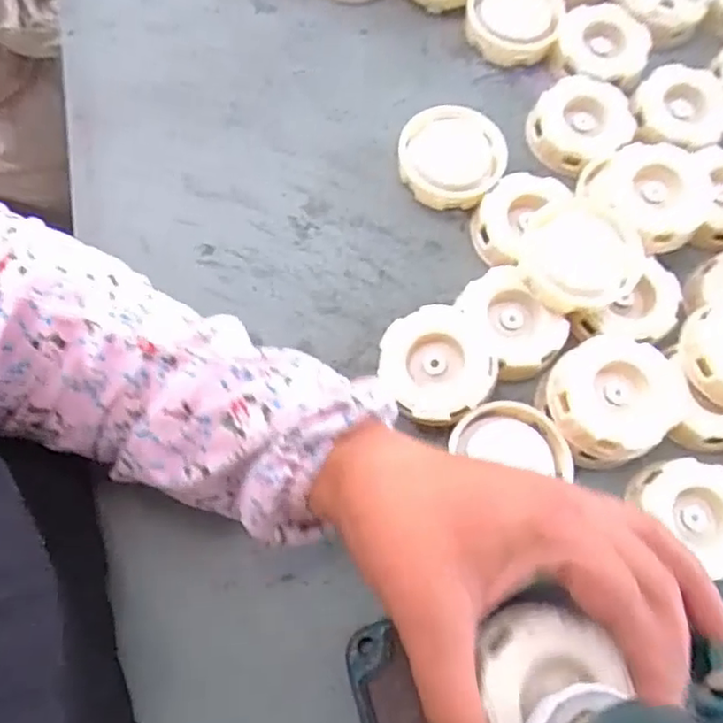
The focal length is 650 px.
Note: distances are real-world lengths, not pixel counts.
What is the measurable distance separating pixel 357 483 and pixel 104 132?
29.1cm

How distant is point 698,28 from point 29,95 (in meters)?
0.585

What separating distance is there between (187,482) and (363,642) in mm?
123

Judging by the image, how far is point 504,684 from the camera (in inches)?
9.37

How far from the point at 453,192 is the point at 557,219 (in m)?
0.063

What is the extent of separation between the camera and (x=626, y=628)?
23.2 cm

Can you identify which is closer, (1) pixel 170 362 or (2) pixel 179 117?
(1) pixel 170 362

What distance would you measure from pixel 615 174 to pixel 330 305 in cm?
18.7

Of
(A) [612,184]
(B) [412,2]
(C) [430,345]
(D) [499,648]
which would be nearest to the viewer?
(D) [499,648]

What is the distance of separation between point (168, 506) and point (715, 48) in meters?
0.477

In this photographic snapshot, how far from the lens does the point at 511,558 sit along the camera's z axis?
0.768 feet

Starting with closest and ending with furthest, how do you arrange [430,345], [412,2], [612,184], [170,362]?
[170,362]
[430,345]
[612,184]
[412,2]

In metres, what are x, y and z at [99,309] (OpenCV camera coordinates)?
(-0.111, -0.022, 0.273)

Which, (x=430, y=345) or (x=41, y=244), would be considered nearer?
(x=41, y=244)

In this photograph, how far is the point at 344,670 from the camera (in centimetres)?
32.0

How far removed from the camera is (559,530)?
0.763ft

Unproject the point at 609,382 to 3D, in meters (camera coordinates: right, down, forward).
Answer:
(0.129, 0.011, 0.346)

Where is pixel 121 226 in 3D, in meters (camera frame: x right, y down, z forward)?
(-0.142, -0.080, 0.383)

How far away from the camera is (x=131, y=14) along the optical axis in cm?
41.9

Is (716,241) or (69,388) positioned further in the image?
(716,241)

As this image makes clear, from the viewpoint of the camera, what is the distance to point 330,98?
0.422m

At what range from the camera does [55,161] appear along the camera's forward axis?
696 mm

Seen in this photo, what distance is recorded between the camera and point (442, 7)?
18.01 inches
